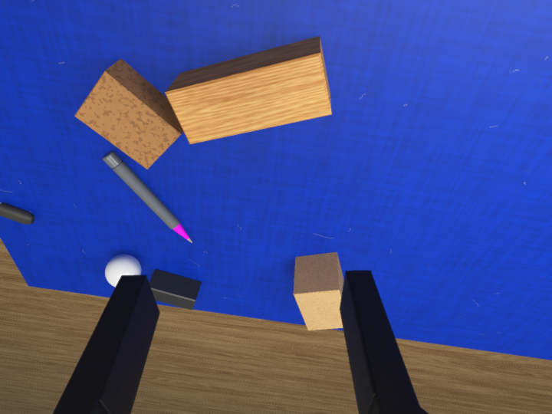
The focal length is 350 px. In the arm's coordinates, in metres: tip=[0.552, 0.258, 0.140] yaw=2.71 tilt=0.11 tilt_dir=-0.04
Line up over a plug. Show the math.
Plug: at (16, 214)
Going straight down, the gripper lands at: (282, 96)
Error right in the picture ~ -0.296 m
Error up in the picture ~ -0.153 m
Picture right, in the arm's axes = (cos(yaw), sin(yaw)) = (cos(2.71), sin(2.71)) = (-0.908, 0.418)
Picture up, in the arm's axes = (-sin(yaw), cos(yaw)) = (-0.418, -0.908)
Move = error right * picture right + error up * picture up = -0.296 * (-0.908, 0.418) + (-0.153) * (-0.418, -0.908) = (0.333, 0.015) m
Goal = tip + move = (0.552, 0.258) + (0.333, 0.015) = (0.885, 0.273) m
Length of the move = sqrt(0.333**2 + 0.015**2) = 0.333 m
Lined up already (within 0.02 m)? 0.333 >= 0.02, so no
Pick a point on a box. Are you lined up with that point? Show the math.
Box: at (130, 114)
Going straight down, the gripper lands at: (282, 96)
Error right in the picture ~ -0.119 m
Error up in the picture ~ -0.022 m
Picture right, in the arm's axes = (cos(yaw), sin(yaw)) = (cos(2.71), sin(2.71)) = (-0.908, 0.418)
Picture up, in the arm's axes = (-sin(yaw), cos(yaw)) = (-0.418, -0.908)
Move = error right * picture right + error up * picture up = -0.119 * (-0.908, 0.418) + (-0.022) * (-0.418, -0.908) = (0.117, -0.030) m
Goal = tip + move = (0.552, 0.258) + (0.117, -0.030) = (0.669, 0.228) m
Length of the move = sqrt(0.117**2 + (-0.030)**2) = 0.121 m
Lined up (within 0.02 m)? 0.121 >= 0.02, so no
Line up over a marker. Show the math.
Marker: at (144, 192)
Going straight down, the gripper lands at: (282, 96)
Error right in the picture ~ -0.140 m
Error up in the picture ~ -0.114 m
Picture right, in the arm's axes = (cos(yaw), sin(yaw)) = (cos(2.71), sin(2.71)) = (-0.908, 0.418)
Picture up, in the arm's axes = (-sin(yaw), cos(yaw)) = (-0.418, -0.908)
Move = error right * picture right + error up * picture up = -0.140 * (-0.908, 0.418) + (-0.114) * (-0.418, -0.908) = (0.175, 0.045) m
Goal = tip + move = (0.552, 0.258) + (0.175, 0.045) = (0.727, 0.303) m
Length of the move = sqrt(0.175**2 + 0.045**2) = 0.181 m
Lined up already (within 0.02 m)? 0.181 >= 0.02, so no
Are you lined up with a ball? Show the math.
Ball: at (122, 267)
Going straight down, the gripper lands at: (282, 96)
Error right in the picture ~ -0.186 m
Error up in the picture ~ -0.212 m
Picture right, in the arm's axes = (cos(yaw), sin(yaw)) = (cos(2.71), sin(2.71)) = (-0.908, 0.418)
Picture up, in the arm's axes = (-sin(yaw), cos(yaw)) = (-0.418, -0.908)
Move = error right * picture right + error up * picture up = -0.186 * (-0.908, 0.418) + (-0.212) * (-0.418, -0.908) = (0.258, 0.115) m
Goal = tip + move = (0.552, 0.258) + (0.258, 0.115) = (0.810, 0.373) m
Length of the move = sqrt(0.258**2 + 0.115**2) = 0.282 m
Lined up (within 0.02 m)? 0.282 >= 0.02, so no
